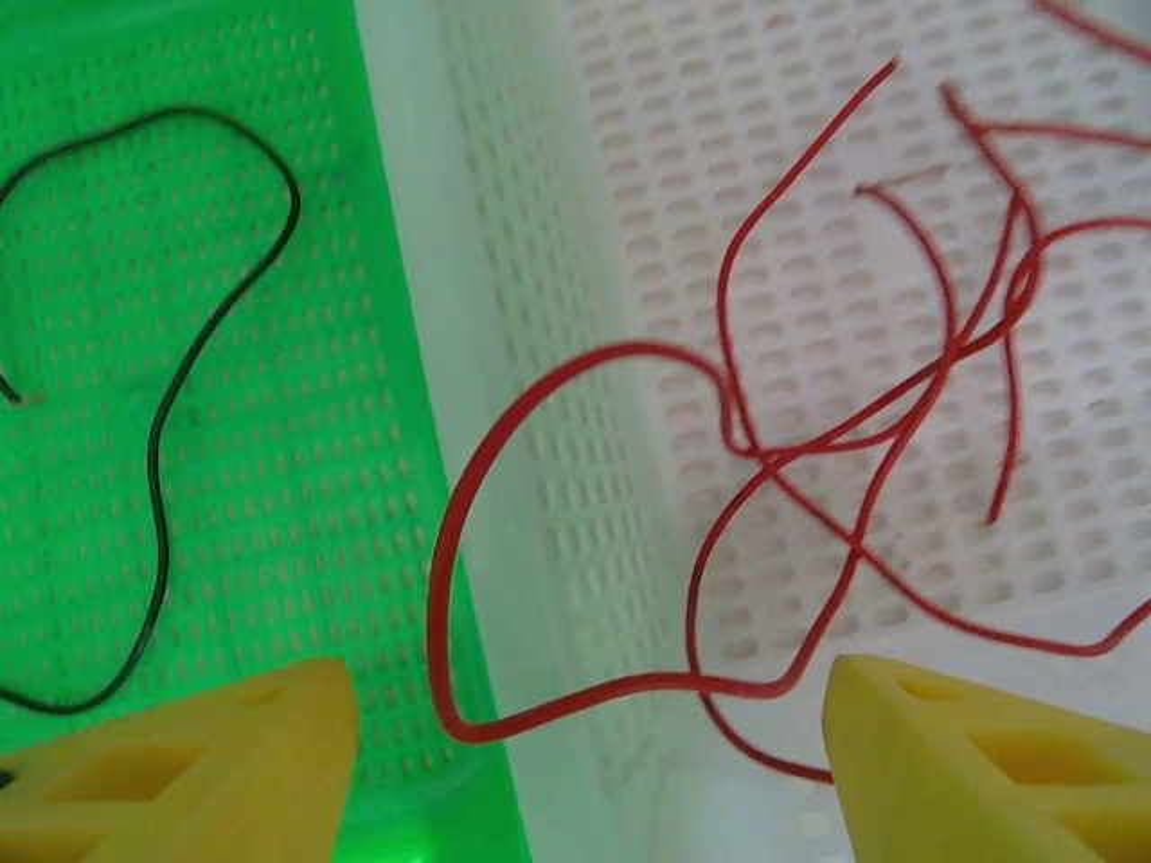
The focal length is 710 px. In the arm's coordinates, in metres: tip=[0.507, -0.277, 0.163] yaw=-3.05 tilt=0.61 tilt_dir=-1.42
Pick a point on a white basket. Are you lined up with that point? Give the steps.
White basket: at (581, 148)
Going straight down, the gripper lands at: (598, 648)
Offset right in the image ≈ -0.005 m
Offset up in the image ≈ 0.147 m
Image right, in the arm's axes = (cos(yaw), sin(yaw)) = (cos(-3.05), sin(-3.05)) = (-0.996, -0.091)
Image up, in the arm's axes = (-sin(yaw), cos(yaw)) = (0.091, -0.996)
Move = offset right × image right + offset up × image up = -0.005 × (-0.996, -0.091) + 0.147 × (0.091, -0.996) = (0.018, -0.146) m
New position = tip + move = (0.507, -0.277) + (0.018, -0.146) = (0.525, -0.423) m
Distance to move = √(0.018² + (-0.146)²) = 0.147 m
Lined up (within 0.02 m)? 0.147 ≥ 0.02, so no
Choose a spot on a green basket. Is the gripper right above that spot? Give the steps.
Green basket: at (301, 468)
Going straight down, the gripper lands at: (598, 648)
Offset right in the image ≈ -0.101 m
Offset up in the image ≈ 0.046 m
Image right, in the arm's axes = (cos(yaw), sin(yaw)) = (cos(-3.05), sin(-3.05)) = (-0.996, -0.091)
Image up, in the arm's axes = (-sin(yaw), cos(yaw)) = (0.091, -0.996)
Move = offset right × image right + offset up × image up = -0.101 × (-0.996, -0.091) + 0.046 × (0.091, -0.996) = (0.105, -0.037) m
New position = tip + move = (0.507, -0.277) + (0.105, -0.037) = (0.612, -0.314) m
Distance to move = √(0.105² + (-0.037)²) = 0.111 m
Lined up (within 0.02 m)? 0.111 ≥ 0.02, so no
